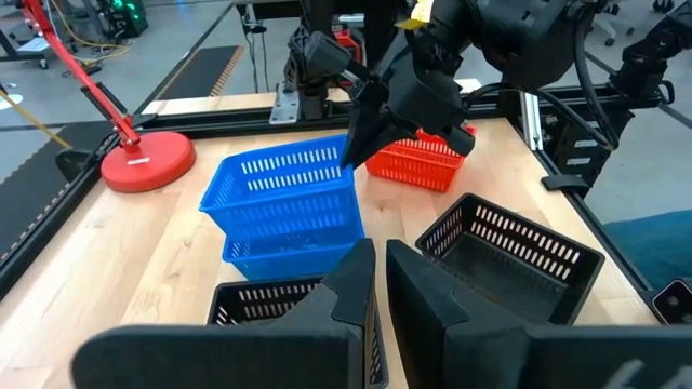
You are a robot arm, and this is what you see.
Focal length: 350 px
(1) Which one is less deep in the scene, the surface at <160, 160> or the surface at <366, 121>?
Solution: The surface at <366, 121>
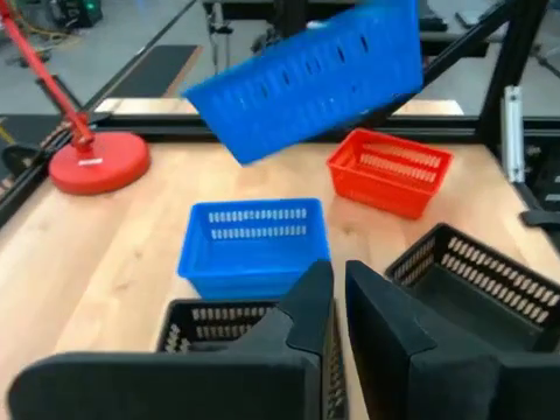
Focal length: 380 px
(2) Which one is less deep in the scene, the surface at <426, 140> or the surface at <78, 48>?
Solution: The surface at <426, 140>
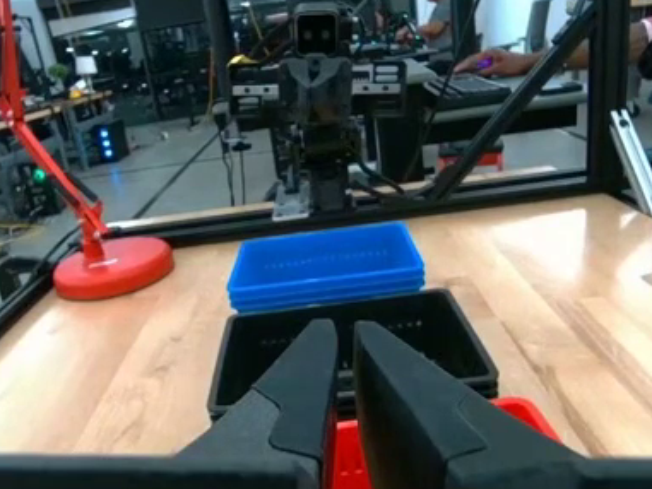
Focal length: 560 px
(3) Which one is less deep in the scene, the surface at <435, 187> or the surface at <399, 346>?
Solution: The surface at <399, 346>
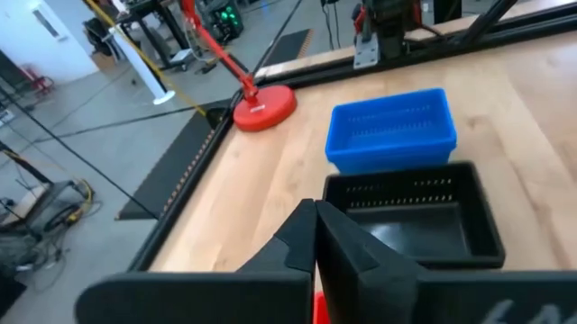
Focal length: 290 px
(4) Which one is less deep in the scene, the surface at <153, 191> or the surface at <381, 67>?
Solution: The surface at <381, 67>
